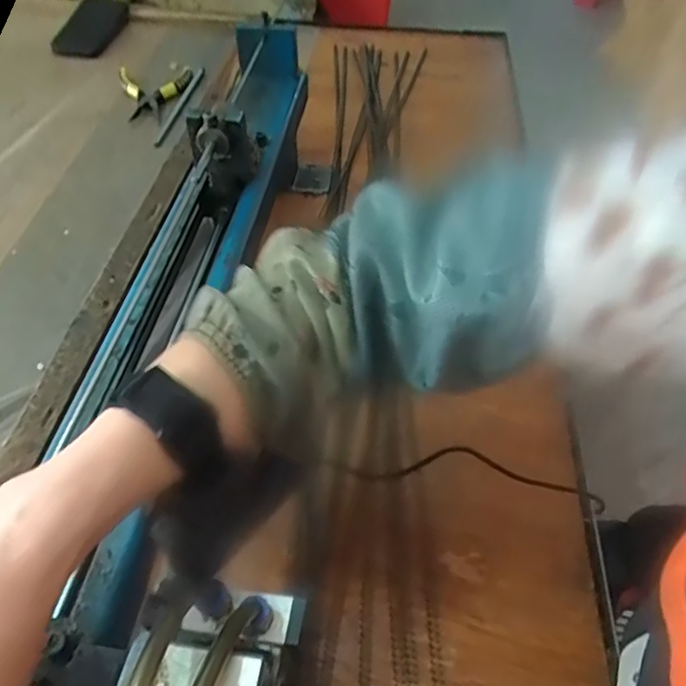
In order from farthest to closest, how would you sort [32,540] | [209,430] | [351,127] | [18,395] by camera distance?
[351,127]
[18,395]
[209,430]
[32,540]

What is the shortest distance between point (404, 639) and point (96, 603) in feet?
0.633

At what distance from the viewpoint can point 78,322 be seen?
1.751 ft

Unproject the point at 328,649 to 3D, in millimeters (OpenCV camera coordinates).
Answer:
(-9, 200, 374)

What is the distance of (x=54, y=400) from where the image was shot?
18.88 inches

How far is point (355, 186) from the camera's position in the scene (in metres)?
0.819

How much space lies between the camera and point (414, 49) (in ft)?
3.199

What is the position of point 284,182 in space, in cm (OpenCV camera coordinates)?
(-7.1, -19.5, 70.0)

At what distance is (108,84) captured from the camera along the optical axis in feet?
2.805

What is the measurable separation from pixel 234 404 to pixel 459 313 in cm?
10.8

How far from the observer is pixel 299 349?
0.868ft

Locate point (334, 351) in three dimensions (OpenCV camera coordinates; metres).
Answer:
(-0.004, 0.004, 0.275)

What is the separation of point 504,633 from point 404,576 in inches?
2.90

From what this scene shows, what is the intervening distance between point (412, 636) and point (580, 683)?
107mm

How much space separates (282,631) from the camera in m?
0.268

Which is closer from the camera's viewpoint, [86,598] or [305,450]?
[305,450]

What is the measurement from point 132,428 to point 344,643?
9.22 inches

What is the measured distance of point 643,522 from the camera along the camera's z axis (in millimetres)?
519

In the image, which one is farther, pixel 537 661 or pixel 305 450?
pixel 537 661

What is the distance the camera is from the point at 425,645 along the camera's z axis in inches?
14.76

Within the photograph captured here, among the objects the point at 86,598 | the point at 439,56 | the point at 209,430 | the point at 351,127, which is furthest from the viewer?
the point at 439,56

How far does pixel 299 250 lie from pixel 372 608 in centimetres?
25.3

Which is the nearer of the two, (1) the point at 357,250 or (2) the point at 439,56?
(1) the point at 357,250
